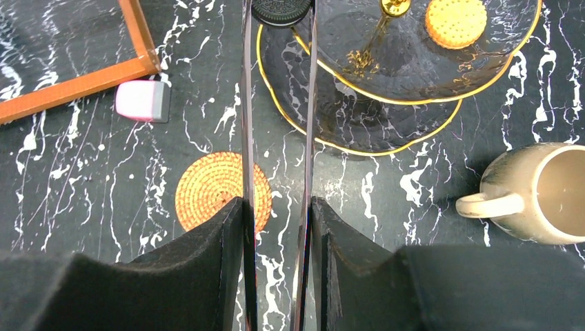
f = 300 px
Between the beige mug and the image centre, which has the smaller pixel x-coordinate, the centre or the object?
the centre
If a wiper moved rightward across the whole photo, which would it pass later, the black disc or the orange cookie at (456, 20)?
the orange cookie
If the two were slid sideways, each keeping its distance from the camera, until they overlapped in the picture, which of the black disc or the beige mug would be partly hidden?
the beige mug
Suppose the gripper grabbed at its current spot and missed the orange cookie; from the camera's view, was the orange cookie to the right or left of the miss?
right
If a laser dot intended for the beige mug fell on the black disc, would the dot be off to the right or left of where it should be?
left
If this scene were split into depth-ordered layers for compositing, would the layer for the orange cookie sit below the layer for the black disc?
yes
